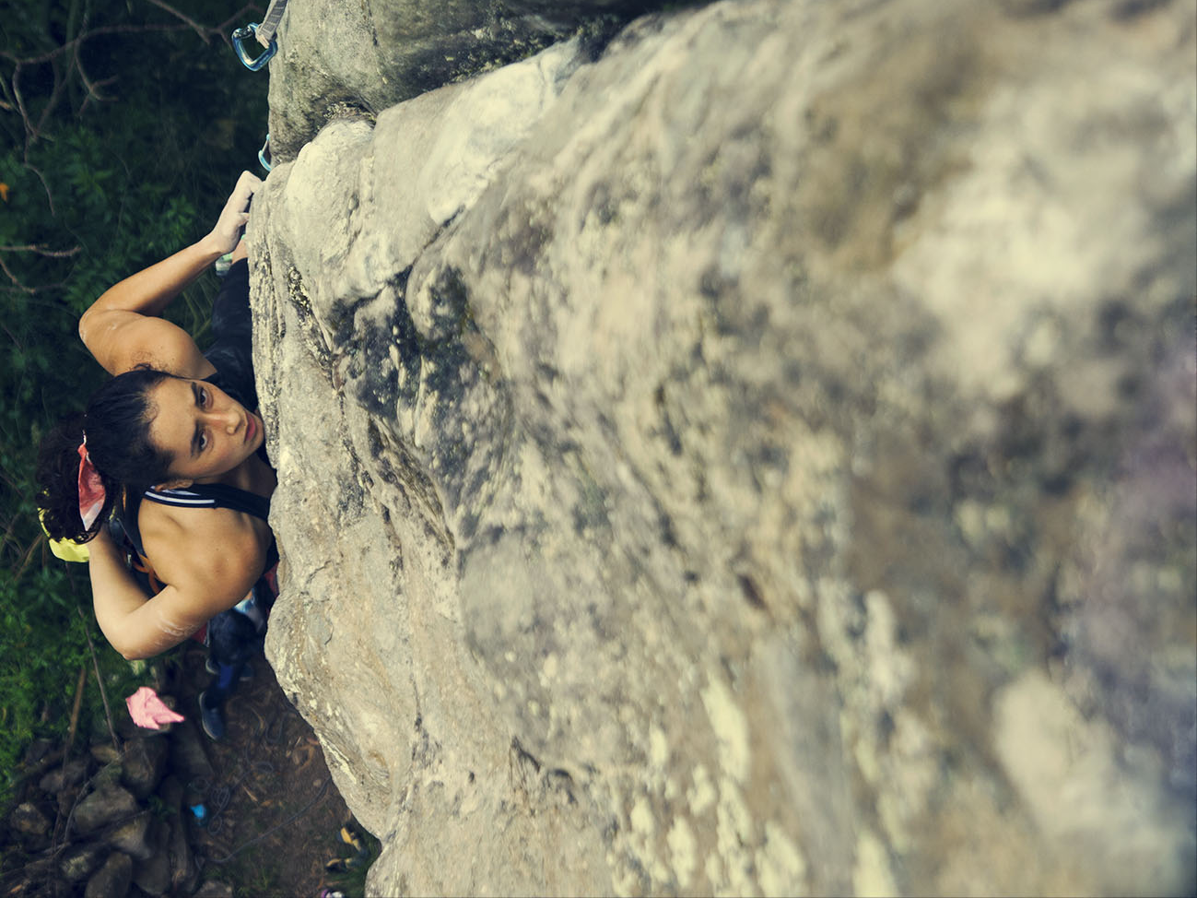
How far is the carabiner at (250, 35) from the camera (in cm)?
242.8
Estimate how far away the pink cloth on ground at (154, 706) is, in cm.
353.9
